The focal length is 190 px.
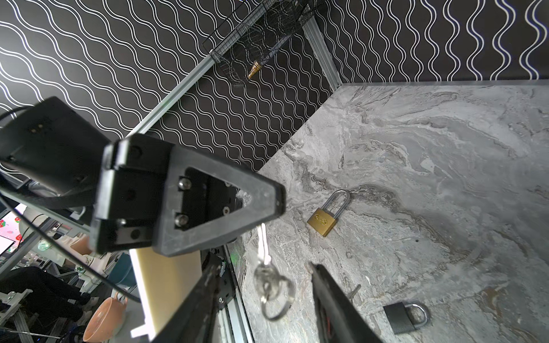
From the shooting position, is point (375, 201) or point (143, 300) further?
point (375, 201)

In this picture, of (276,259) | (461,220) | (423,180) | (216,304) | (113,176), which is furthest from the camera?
(276,259)

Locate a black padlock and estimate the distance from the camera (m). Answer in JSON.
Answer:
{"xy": [404, 317], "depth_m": 0.269}

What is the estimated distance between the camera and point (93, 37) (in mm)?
518

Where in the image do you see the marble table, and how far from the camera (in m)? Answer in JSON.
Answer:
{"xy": [445, 149], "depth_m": 0.385}

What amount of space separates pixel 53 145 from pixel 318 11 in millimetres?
824

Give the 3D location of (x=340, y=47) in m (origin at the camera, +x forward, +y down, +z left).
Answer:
(0.720, -0.418, -0.286)

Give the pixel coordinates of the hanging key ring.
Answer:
[276, 293]

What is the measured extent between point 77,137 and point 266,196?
6.34 inches

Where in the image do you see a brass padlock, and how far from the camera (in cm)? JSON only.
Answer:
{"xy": [324, 221], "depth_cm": 43.8}

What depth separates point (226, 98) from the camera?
0.707 meters

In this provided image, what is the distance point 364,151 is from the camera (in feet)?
1.666

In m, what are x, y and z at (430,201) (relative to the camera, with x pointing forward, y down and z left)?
(0.346, 0.060, -0.300)

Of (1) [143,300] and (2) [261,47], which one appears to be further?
(2) [261,47]

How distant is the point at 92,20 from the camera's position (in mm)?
507

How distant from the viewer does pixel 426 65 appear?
52.9cm

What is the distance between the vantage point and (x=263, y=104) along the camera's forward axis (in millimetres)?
772

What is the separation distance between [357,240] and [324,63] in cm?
69.2

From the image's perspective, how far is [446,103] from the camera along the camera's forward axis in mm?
448

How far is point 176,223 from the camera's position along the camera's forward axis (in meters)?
0.116

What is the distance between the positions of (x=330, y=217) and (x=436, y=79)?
478mm
